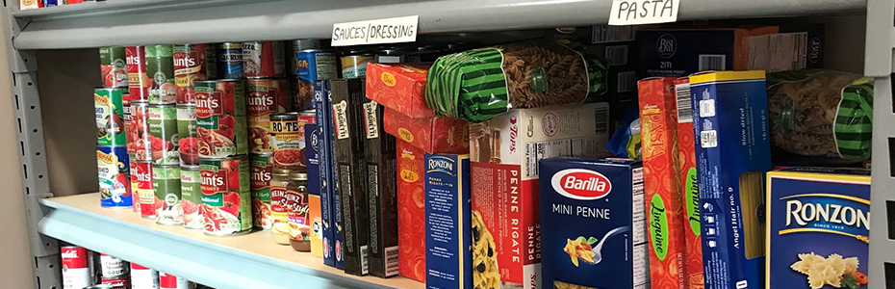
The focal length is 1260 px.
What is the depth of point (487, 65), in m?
1.420
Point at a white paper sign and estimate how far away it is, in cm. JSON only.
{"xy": [375, 32], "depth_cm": 154.9}
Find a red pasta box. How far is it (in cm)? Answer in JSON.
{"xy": [411, 212], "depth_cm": 165.3}
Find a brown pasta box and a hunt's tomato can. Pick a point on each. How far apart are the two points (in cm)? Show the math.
Brown pasta box: pixel (351, 170), depth ≈ 168.1 cm
Hunt's tomato can: pixel (225, 196), depth ≈ 201.1 cm
Gap across the image ≈ 23.1 cm
Depth gap = 201.1 − 168.1 = 33.0 cm
Straight-line distance = √(gap across the image² + depth gap²) = √(23.1² + 33.0²) = 40.3 cm
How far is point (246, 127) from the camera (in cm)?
199.7
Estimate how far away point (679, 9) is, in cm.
128.8
